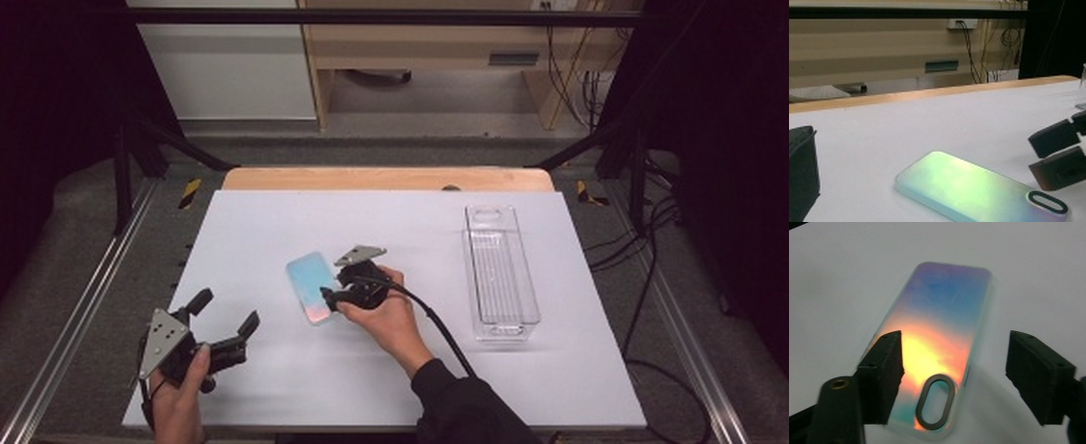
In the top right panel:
Judging by eye, the spot at pixel (1058, 126) is 0.28 metres from the camera.
Judging by eye, the case at (980, 201) is 0.25 metres from the camera.
Judging by eye, the spot at pixel (1075, 6) is 1.38 metres from the camera.
Judging by eye, the spot at pixel (1043, 38) is 1.53 metres from the camera.
Judging by eye, the spot at pixel (905, 49) is 1.57 metres from the camera.
Judging by eye, the spot at pixel (811, 85) is 1.43 metres from the camera.
From the viewpoint of this photo, the spot at pixel (845, 70) is 1.48 metres away.
The estimated depth of the spot at pixel (858, 41) from the camera is 1.45 metres.
